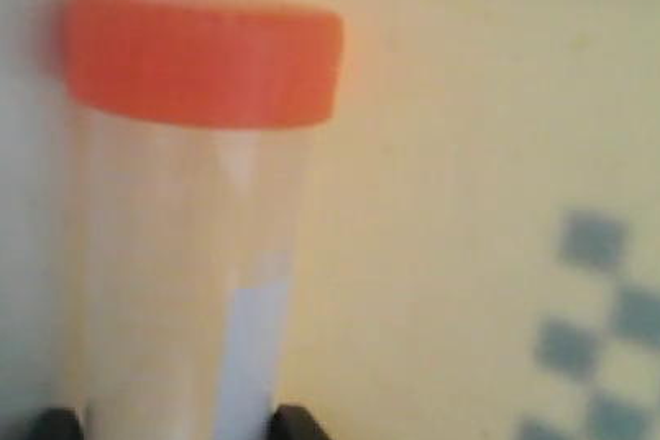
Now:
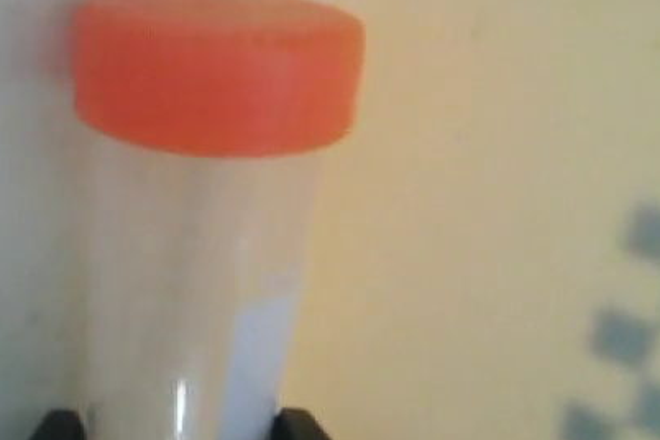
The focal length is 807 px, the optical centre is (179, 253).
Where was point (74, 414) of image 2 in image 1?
on the gripper
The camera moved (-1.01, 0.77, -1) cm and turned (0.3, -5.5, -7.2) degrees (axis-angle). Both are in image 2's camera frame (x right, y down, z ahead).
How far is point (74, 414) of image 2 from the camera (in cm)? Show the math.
Same point in image 1: it moves with the camera, so can't triangulate
Estimated depth ≈ 11.4 cm
